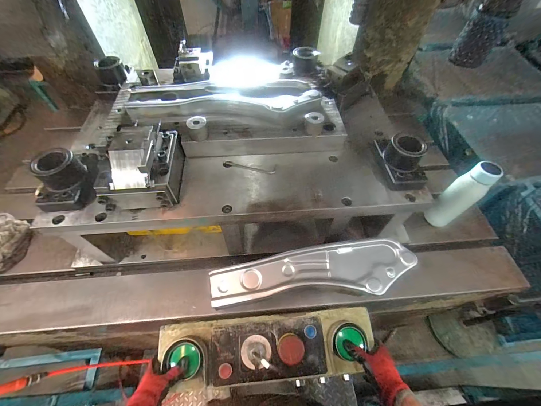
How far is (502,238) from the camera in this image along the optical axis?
150.9 cm

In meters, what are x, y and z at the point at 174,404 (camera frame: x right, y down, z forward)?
(-0.424, 0.891, 1.081)

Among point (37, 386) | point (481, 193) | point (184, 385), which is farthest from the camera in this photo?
point (37, 386)

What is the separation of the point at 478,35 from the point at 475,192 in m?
0.40

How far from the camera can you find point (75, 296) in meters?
0.60

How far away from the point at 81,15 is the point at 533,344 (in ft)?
8.55

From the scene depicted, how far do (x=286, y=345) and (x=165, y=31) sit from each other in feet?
6.89

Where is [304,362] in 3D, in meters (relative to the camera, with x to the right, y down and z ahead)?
(0.078, 0.373, 0.572)

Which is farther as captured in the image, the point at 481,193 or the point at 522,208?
the point at 522,208

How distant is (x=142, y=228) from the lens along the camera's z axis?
0.48 meters

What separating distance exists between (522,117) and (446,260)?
2.00 meters

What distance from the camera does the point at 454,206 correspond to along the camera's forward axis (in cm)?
65.3

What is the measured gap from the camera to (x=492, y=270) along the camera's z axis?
663 millimetres

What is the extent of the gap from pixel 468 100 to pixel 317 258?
2.22 m

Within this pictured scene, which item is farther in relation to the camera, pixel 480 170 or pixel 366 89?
pixel 366 89

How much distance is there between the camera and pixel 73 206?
461mm

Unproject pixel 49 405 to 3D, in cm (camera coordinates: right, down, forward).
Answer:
(-60.9, 55.9, 67.4)

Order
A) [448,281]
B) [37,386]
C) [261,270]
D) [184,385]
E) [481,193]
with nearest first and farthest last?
1. [261,270]
2. [481,193]
3. [448,281]
4. [184,385]
5. [37,386]

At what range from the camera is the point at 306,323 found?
1.943ft

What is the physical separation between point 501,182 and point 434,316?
37.08 inches

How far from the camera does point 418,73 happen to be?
2156 mm

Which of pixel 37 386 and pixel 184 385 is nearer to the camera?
pixel 184 385

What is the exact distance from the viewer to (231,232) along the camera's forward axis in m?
0.63
